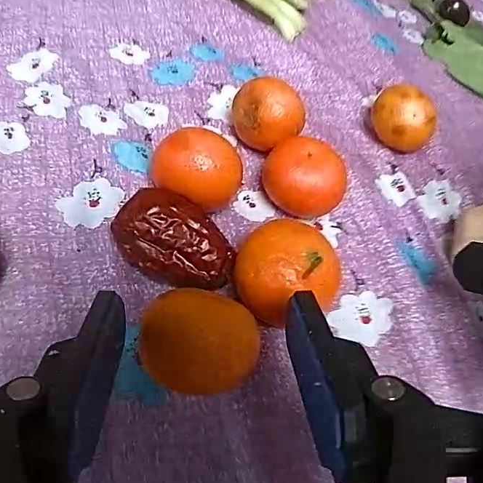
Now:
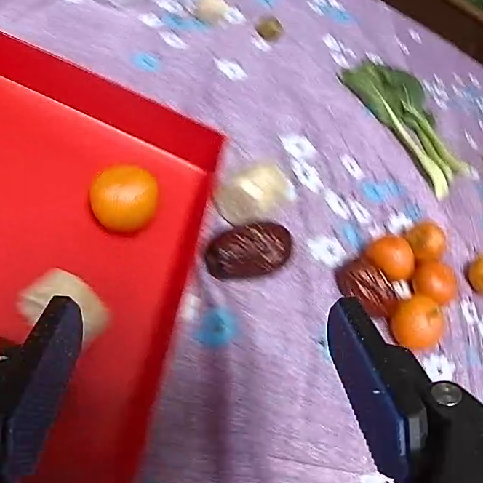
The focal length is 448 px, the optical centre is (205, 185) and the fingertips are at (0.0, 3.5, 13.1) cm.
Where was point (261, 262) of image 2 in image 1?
out of view
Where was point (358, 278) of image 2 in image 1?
[134, 232]
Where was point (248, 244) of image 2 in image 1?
out of view
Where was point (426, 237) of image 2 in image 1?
[259, 107]
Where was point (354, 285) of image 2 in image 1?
[132, 247]
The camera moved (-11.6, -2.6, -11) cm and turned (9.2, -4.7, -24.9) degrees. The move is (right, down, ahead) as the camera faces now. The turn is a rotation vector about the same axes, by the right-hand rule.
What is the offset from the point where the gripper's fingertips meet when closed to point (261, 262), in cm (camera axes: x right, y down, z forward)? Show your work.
Same point in image 1: out of view, so can't triangulate
Depth ≈ 23.6 cm
Right of the camera = (x - centre x) · depth / focal length = (261 - 205) · 23.6 / 448 = 3.0 cm
Down from the camera = (y - centre y) · depth / focal length = (262 - 185) · 23.6 / 448 = 4.1 cm
From the fingertips = (right, down, depth) - fingertips = (3.0, 4.1, 23.6) - (0.0, 3.5, 13.1) = (3.0, 0.6, 10.5) cm
Between the fingers? no
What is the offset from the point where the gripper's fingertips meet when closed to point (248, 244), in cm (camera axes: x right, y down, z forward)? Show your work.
Same point in image 1: out of view, so can't triangulate
Depth ≈ 23.4 cm
Right of the camera = (x - centre x) · depth / focal length = (248 - 205) · 23.4 / 448 = 2.2 cm
Down from the camera = (y - centre y) · depth / focal length = (244 - 185) · 23.4 / 448 = 3.1 cm
From the fingertips = (right, down, depth) - fingertips = (2.2, 3.1, 23.4) - (0.0, 3.5, 13.1) = (2.2, -0.4, 10.3) cm
Between the fingers? no
